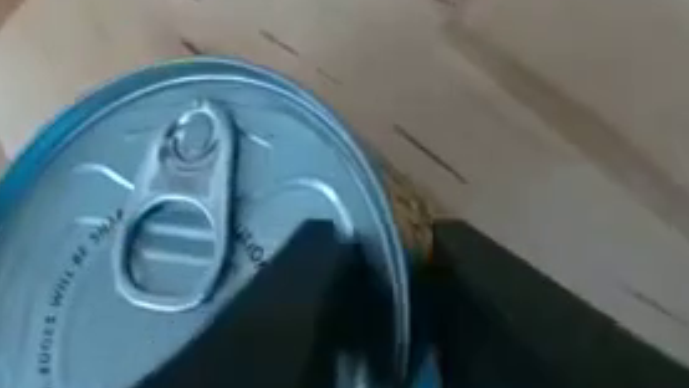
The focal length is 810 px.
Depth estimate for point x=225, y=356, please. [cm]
6.9
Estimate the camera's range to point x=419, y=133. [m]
0.123
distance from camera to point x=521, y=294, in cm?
8.3
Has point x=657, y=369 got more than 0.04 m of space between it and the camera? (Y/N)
Y
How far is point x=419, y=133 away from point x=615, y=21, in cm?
3.3
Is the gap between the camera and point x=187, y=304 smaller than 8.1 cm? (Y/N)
N
